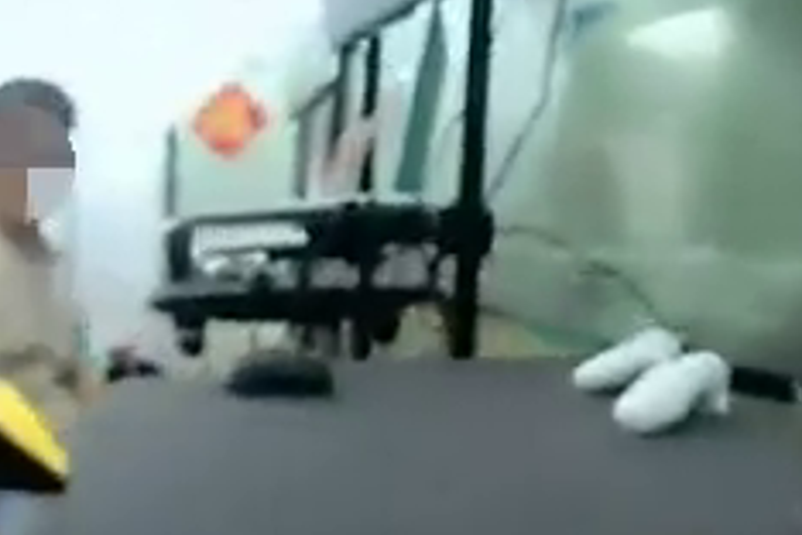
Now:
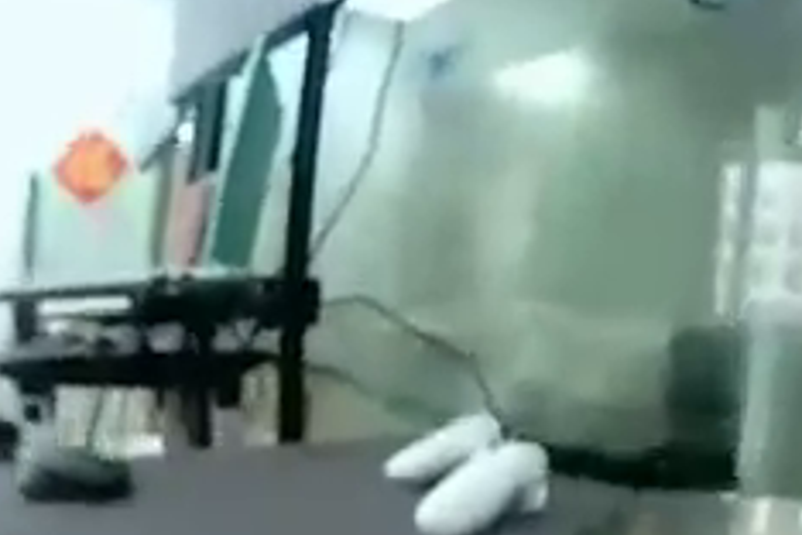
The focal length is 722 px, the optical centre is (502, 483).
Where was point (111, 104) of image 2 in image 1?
[235, 67]
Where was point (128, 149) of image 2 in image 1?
[269, 103]
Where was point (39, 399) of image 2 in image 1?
[194, 333]
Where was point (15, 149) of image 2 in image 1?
[148, 107]
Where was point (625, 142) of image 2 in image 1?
[770, 95]
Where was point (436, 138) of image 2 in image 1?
[585, 89]
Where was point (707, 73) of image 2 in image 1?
out of view
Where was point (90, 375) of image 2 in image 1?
[246, 310]
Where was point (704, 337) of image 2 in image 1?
out of view
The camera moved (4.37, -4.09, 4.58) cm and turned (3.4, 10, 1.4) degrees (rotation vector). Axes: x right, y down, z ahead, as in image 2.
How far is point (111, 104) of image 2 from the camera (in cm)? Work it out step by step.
Match in image 1: (235, 67)
Lens distortion: too large to triangulate
Depth by eye ≈ 282.9 cm
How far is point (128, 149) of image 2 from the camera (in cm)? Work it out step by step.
Match in image 1: (269, 103)
Lens distortion: too large to triangulate
Depth by eye ≈ 297.1 cm
